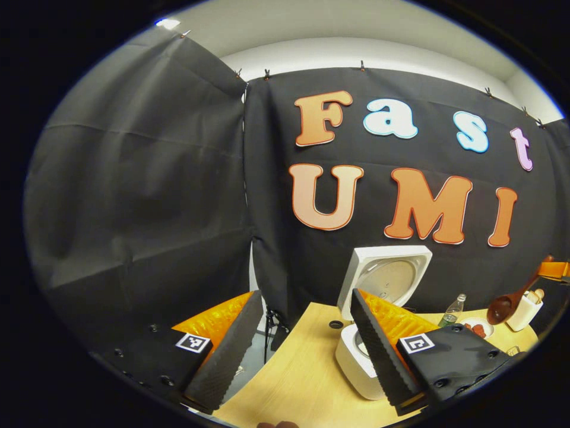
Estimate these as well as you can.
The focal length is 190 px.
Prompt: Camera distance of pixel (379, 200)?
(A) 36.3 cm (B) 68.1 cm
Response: B

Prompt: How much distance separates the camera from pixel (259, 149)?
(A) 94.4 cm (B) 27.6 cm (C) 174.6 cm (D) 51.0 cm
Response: A

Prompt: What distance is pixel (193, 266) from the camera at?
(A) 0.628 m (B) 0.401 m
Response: A

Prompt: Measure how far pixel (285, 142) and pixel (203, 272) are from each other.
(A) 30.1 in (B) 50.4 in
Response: A

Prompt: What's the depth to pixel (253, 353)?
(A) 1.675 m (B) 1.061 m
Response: B

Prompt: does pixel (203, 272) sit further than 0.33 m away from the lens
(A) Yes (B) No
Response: A

